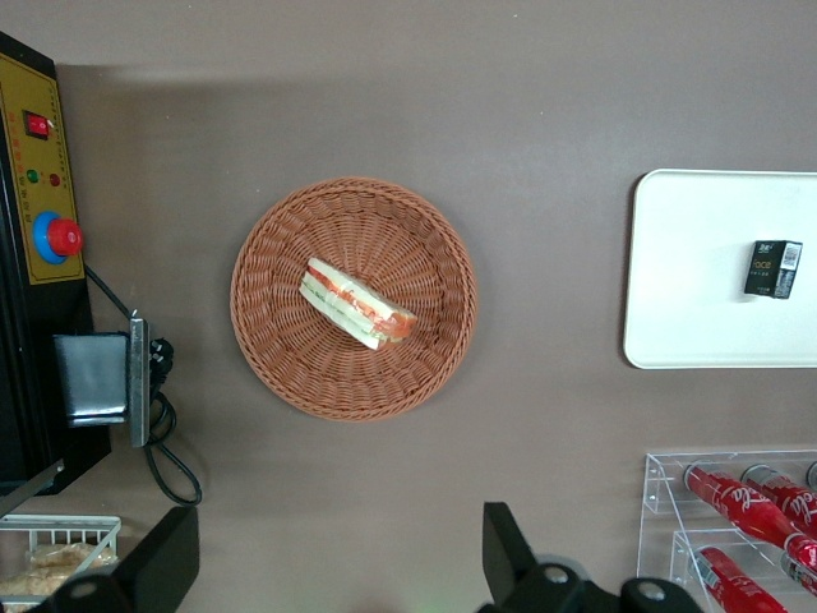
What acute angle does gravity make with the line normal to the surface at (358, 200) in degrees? ~59 deg
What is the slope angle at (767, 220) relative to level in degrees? ~0 deg
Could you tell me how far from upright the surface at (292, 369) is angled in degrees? ~40 deg
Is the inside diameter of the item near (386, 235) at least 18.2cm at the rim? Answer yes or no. yes
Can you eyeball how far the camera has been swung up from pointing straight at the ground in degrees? ~9 deg
